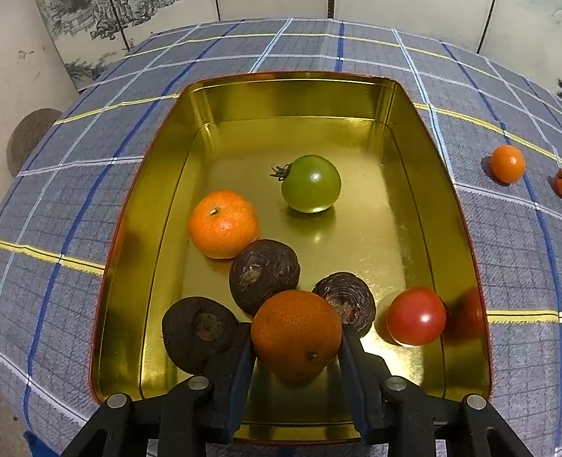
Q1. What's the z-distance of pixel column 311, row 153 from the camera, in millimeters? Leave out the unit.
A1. 211

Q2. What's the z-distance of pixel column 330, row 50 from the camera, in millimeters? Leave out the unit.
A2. 335

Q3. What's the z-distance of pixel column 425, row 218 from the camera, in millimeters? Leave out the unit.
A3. 163

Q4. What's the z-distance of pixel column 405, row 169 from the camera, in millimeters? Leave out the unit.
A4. 197

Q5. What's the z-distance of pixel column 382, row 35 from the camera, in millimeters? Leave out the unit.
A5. 388

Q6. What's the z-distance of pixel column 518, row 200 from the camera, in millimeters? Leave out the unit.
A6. 181

